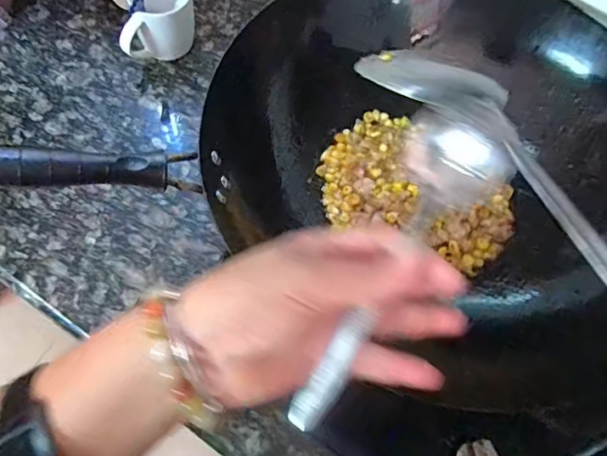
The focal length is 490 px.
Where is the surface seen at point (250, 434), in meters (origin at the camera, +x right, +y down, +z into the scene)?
(-0.054, 0.202, 0.503)

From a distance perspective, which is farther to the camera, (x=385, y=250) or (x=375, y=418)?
(x=375, y=418)

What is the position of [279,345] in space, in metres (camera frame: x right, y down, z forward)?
(-0.012, 0.054, 0.235)

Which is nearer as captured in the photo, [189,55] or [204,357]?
[204,357]

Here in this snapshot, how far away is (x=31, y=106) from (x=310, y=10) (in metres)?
0.398

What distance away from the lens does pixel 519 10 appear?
52.3 cm

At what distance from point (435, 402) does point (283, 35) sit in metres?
0.392

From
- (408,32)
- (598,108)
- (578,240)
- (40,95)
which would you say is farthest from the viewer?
(40,95)

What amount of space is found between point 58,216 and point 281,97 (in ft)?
1.006

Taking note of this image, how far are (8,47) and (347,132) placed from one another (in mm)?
507

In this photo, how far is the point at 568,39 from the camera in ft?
1.676

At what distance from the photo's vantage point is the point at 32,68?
2.113 feet

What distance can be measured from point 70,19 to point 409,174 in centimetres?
54.3

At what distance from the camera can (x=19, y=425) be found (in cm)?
22.1

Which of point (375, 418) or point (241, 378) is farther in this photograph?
point (375, 418)

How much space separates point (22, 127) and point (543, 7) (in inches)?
24.56

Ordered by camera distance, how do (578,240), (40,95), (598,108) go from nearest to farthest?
1. (578,240)
2. (598,108)
3. (40,95)

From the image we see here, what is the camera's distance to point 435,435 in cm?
51.9

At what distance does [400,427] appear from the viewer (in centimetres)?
52.1

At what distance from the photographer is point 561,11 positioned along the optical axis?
1.717 ft

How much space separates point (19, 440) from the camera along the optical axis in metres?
0.219

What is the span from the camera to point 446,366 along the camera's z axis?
53.0cm

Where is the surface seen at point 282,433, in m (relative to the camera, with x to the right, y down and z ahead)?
(-0.023, 0.202, 0.508)
